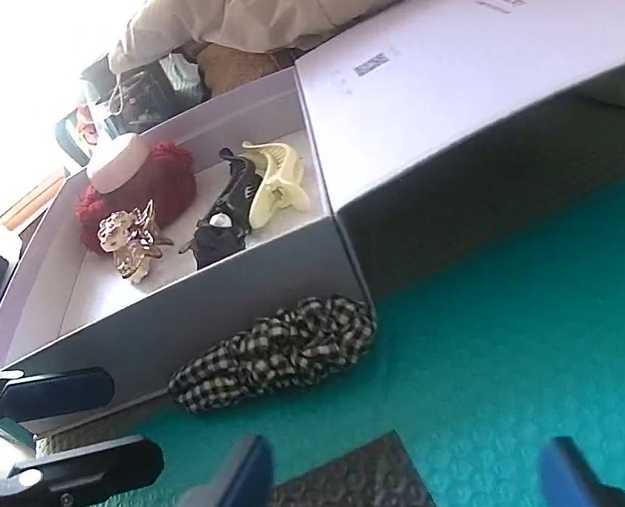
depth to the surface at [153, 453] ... 14.0 centimetres
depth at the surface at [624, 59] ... 13.3 centimetres
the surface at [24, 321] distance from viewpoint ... 26.3 centimetres
